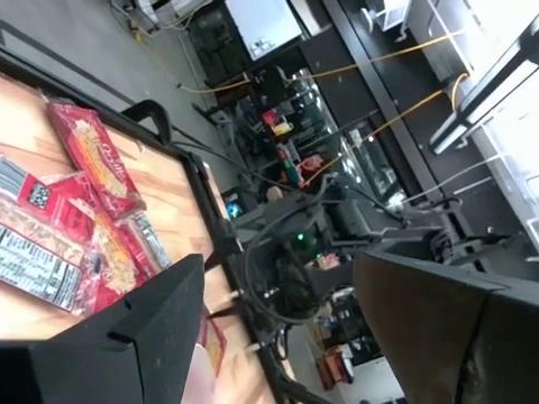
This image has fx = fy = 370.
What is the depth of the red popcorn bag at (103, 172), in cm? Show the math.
True size ≈ 16.2 cm
Edge pixels: (66, 104), (127, 214)
Apparent size = sqrt((127 - 66)^2 + (214 - 104)^2) = 126 px
Depth = focal length * true size / apparent size = 370 * 16.2 / 126 = 47.6 cm
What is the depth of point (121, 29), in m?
3.784
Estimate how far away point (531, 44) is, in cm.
211.9
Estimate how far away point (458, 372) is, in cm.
6.0
